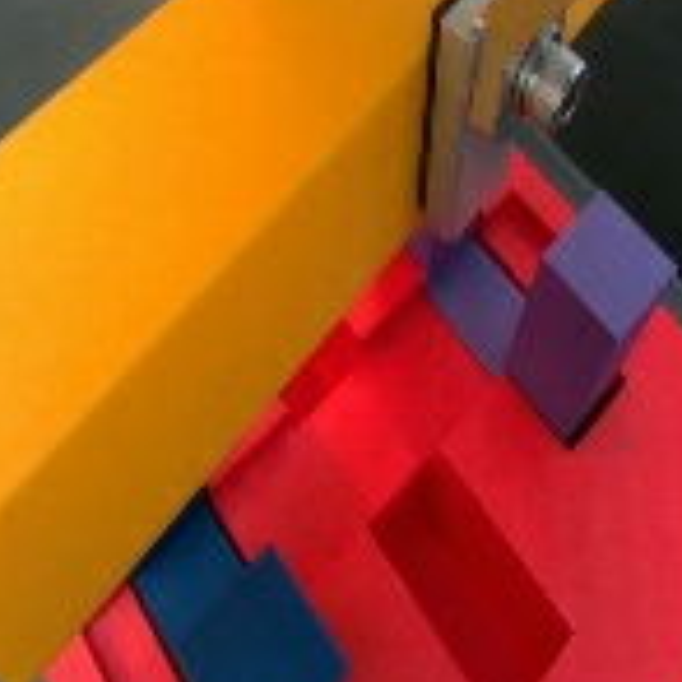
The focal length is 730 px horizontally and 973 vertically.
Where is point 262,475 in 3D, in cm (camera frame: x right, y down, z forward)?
(-2.8, 3.5, 26.0)

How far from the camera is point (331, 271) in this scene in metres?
0.12

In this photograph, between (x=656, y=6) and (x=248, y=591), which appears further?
(x=656, y=6)

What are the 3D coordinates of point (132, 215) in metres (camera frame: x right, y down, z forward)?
(-0.028, -0.013, 0.096)

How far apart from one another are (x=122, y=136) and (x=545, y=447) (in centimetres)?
19.2

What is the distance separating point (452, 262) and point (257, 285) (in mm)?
199

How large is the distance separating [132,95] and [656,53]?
0.927 feet

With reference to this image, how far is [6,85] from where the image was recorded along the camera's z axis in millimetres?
377

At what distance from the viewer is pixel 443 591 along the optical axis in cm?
28.1

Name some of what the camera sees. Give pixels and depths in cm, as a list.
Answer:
- square recesses [470, 563]: 27.7 cm
- purple posts [559, 313]: 22.5 cm

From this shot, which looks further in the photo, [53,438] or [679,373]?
[679,373]

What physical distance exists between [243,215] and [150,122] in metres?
0.02

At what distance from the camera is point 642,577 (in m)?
0.24

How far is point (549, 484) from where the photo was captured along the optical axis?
25.1 cm

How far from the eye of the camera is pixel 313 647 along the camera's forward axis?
177 millimetres

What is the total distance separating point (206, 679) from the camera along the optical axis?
17.3 centimetres

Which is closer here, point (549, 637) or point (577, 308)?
point (577, 308)

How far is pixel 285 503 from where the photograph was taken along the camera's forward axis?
0.26m
